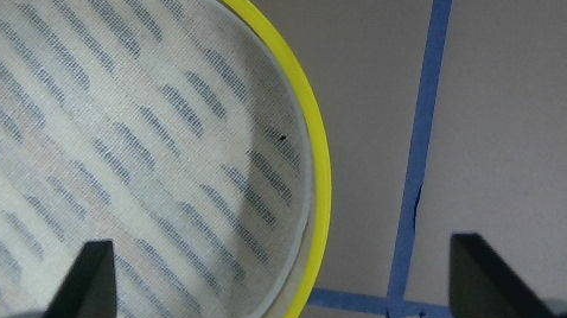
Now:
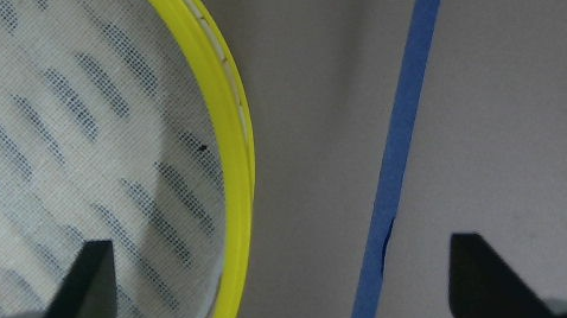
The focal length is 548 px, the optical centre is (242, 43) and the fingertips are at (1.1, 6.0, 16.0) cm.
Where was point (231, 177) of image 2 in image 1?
[316, 156]
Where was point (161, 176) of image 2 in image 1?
[252, 161]
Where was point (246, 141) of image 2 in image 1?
[322, 129]
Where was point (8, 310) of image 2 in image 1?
[139, 270]
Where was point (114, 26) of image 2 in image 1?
[213, 50]
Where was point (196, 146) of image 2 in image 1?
[277, 137]
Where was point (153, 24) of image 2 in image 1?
[242, 47]
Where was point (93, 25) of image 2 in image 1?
[197, 50]
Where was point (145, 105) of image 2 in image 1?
[238, 108]
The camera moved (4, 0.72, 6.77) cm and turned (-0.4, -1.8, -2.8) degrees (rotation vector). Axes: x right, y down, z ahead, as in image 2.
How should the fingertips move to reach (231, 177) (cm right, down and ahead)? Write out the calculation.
Same point in image 1: (316, 156)
Lens distortion: small
With the camera's turn undone = (316, 156) rotated by (0.4, 1.8, 2.8) degrees = (328, 156)
Disparity in x = 328 - 231 = 97 px
Pixels from centre = 328 - 242 = 86 px
Depth = (focal length * move right - pixels from centre * move ahead) / disparity = (548 * 4 - 86 * 6.77) / 97 = (2192 - 582.22) / 97 = 1609.78 / 97 = 16.6 cm
Right of the camera = (x - centre x) * depth / focal length = (231 - 242) * 16.6 / 548 = -0.3 cm
Down from the camera = (y - centre y) * depth / focal length = (177 - 43) * 16.6 / 548 = 4.1 cm
From the fingertips = (right, down, depth) - fingertips = (-0.3, 4.1, 16.6) - (1.1, 6.0, 16.0) = (-1.4, -1.9, 0.6) cm
Between the fingers? no
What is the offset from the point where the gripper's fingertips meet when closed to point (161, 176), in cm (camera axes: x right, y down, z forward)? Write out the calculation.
Same point in image 1: (252, 161)
Lens distortion: small
With the camera's turn undone = (252, 161) rotated by (0.4, 1.8, 2.8) degrees = (264, 158)
Disparity in x = 264 - 161 = 103 px
Pixels from centre = 264 - 242 = 22 px
Depth = (focal length * move right - pixels from centre * move ahead) / disparity = (548 * 4 - 22 * 6.77) / 103 = (2192 - 148.94) / 103 = 2043.06 / 103 = 19.8 cm
Right of the camera = (x - centre x) * depth / focal length = (161 - 242) * 19.8 / 548 = -2.9 cm
Down from the camera = (y - centre y) * depth / focal length = (176 - 43) * 19.8 / 548 = 4.8 cm
From the fingertips = (right, down, depth) - fingertips = (-2.9, 4.8, 19.8) - (1.1, 6.0, 16.0) = (-4.0, -1.2, 3.8) cm
Between the fingers? no
